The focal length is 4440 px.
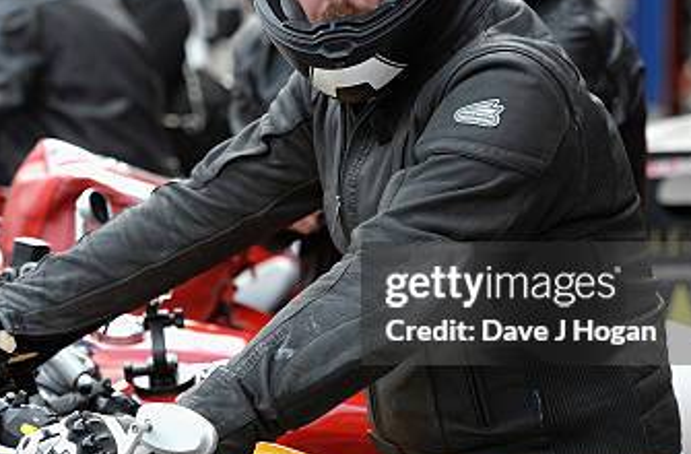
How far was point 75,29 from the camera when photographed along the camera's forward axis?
560 inches

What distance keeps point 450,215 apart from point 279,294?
5865 mm

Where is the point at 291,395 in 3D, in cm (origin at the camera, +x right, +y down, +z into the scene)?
(-7, 22, 594)

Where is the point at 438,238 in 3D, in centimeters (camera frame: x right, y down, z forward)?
(13, 2, 604)

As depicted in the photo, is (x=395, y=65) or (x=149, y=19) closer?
(x=395, y=65)

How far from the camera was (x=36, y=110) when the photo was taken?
47.0 ft

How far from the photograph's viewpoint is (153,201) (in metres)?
7.10

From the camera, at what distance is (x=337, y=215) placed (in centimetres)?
676

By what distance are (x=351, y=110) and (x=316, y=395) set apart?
0.86 m

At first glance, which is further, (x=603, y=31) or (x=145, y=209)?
(x=603, y=31)

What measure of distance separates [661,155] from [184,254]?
6066 mm

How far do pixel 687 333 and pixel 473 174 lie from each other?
3.13 m

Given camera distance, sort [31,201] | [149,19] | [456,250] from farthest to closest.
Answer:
[149,19], [31,201], [456,250]

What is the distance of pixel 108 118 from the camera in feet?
47.1

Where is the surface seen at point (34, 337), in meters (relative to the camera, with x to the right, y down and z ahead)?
(-0.47, 0.17, 6.69)

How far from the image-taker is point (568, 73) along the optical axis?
20.7 feet

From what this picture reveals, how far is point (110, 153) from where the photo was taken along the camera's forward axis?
1433cm

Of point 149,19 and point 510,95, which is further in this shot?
point 149,19

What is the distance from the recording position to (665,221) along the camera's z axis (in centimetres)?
1313

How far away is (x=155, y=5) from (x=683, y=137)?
6213 mm

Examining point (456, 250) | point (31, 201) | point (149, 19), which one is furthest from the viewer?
point (149, 19)

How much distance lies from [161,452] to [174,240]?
1634 mm

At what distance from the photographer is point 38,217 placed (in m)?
9.40
